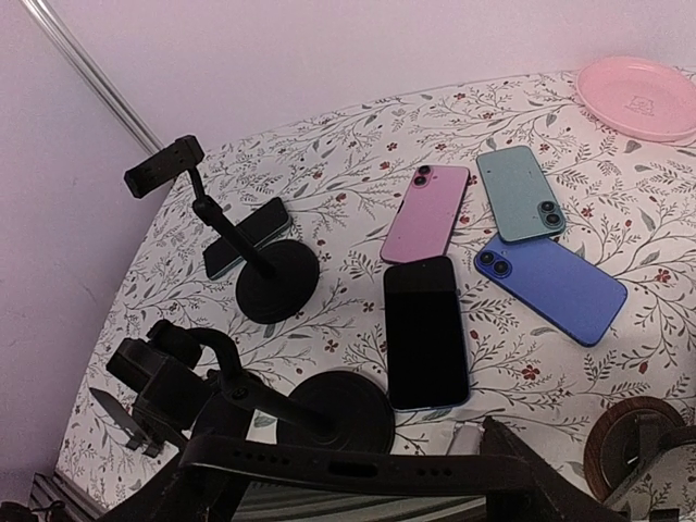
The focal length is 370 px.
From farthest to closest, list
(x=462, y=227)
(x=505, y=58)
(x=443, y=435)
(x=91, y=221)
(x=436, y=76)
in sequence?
(x=91, y=221) → (x=436, y=76) → (x=505, y=58) → (x=462, y=227) → (x=443, y=435)

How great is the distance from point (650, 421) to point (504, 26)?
52.8cm

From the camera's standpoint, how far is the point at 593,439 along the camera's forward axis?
21.7 cm

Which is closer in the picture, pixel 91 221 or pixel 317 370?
pixel 317 370

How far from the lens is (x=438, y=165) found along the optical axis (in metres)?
0.44

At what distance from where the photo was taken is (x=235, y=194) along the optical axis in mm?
605

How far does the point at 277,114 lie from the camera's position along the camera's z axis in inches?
26.14

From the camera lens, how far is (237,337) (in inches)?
16.56

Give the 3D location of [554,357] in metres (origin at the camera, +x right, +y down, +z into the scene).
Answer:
(0.172, 0.083, 0.272)

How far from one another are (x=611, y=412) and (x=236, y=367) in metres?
0.27

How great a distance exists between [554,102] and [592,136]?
0.294ft

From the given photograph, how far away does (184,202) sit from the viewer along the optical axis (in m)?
0.67

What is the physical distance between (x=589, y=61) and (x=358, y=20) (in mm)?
372

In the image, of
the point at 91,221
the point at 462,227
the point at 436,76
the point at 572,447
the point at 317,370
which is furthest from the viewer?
the point at 91,221

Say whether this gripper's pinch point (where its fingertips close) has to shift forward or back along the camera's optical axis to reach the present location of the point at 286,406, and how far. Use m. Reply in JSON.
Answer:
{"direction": "forward", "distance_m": 0.145}

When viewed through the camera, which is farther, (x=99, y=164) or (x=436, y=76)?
(x=99, y=164)

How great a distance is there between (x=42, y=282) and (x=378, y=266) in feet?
1.97

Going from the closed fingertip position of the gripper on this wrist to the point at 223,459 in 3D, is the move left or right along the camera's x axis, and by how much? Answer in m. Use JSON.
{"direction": "left", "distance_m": 0.032}

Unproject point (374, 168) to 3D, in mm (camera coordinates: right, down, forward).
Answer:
(35, -124, 498)

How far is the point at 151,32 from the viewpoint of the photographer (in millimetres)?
526

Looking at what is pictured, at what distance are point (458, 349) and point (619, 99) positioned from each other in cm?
41.9

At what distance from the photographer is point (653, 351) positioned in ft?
0.76

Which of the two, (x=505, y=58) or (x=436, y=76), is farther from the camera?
(x=436, y=76)

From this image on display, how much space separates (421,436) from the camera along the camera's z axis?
0.28 meters

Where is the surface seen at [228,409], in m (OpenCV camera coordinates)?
(-0.128, 0.161, 0.360)

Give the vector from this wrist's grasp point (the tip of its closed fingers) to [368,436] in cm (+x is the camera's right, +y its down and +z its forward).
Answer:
(1.4, 9.6, 19.2)

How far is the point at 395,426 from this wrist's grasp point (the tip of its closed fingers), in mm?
223
